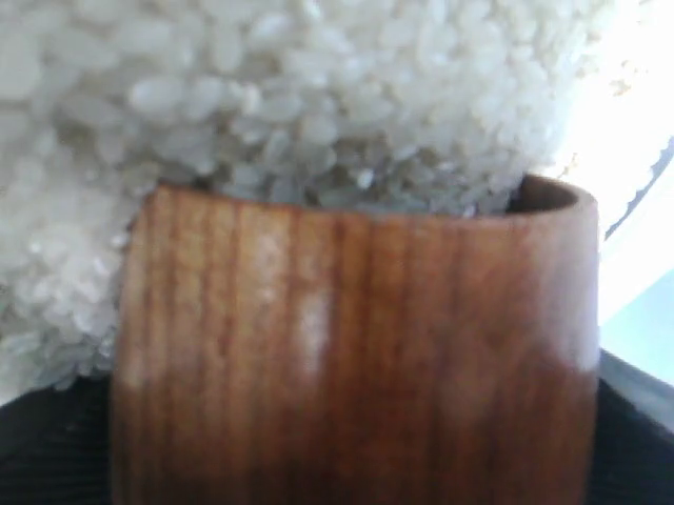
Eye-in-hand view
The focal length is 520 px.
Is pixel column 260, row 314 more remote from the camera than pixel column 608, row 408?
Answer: no
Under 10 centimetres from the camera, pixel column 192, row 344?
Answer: yes
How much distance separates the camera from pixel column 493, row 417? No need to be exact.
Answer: 6 centimetres
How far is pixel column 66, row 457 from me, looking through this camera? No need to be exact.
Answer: 7 centimetres
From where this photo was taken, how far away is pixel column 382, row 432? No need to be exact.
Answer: 6 centimetres
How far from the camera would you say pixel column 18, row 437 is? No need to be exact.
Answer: 7 centimetres
